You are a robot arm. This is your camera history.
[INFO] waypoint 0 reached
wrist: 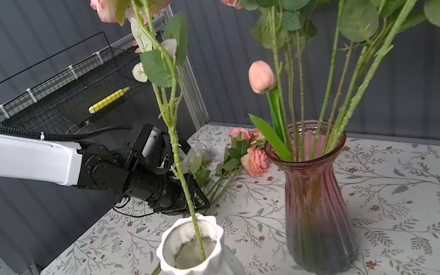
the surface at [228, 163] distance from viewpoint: 74 centimeters
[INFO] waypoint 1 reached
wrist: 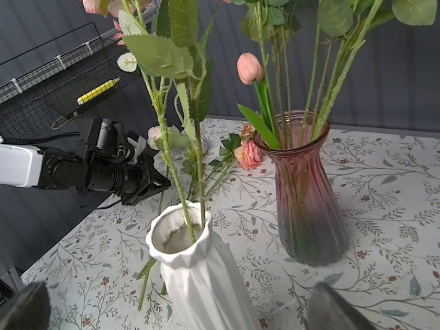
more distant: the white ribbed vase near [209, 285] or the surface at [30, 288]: the white ribbed vase near [209, 285]
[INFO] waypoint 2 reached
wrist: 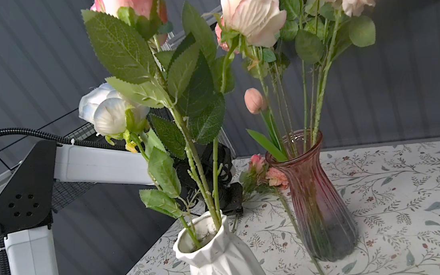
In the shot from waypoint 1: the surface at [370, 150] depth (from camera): 66 centimeters
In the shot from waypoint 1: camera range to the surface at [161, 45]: 17 centimeters
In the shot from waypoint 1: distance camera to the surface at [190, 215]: 32 centimeters
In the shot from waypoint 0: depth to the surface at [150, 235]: 63 centimeters
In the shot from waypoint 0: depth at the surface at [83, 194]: 76 centimeters
